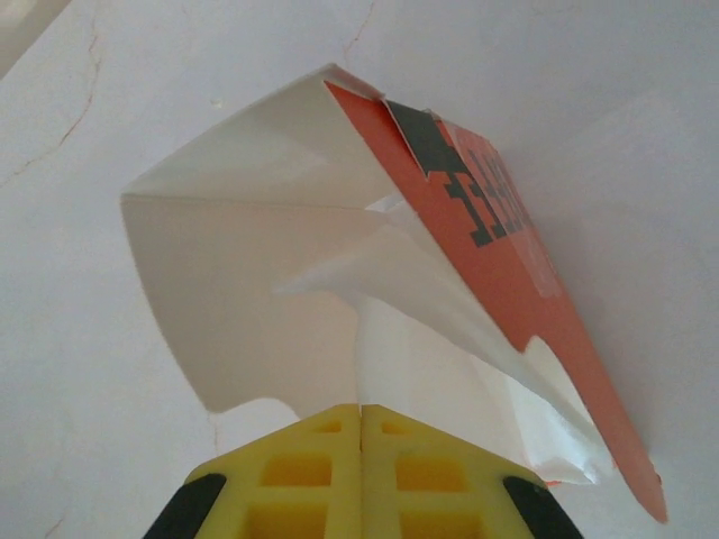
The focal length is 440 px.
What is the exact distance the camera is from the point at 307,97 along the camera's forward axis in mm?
76

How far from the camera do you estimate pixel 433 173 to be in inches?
3.14

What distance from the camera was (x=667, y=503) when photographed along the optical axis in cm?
16.2

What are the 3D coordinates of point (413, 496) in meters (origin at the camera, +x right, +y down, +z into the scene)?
(0.008, 0.031, 0.059)

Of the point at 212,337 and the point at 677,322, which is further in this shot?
the point at 677,322

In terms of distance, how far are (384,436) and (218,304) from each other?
52mm

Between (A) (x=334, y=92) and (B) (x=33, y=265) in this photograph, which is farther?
(B) (x=33, y=265)

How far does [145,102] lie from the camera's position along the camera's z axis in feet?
0.806

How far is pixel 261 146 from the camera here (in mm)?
90

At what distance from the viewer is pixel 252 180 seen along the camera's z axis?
0.345ft

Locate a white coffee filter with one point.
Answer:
[433, 338]

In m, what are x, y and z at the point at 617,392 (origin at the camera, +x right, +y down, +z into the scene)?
(0.099, 0.047, 0.166)

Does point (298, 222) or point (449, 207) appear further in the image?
point (298, 222)

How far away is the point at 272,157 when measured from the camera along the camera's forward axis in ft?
0.319

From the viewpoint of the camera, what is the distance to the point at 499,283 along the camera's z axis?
7.9 cm

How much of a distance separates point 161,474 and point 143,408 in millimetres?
40

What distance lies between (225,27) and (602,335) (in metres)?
0.226
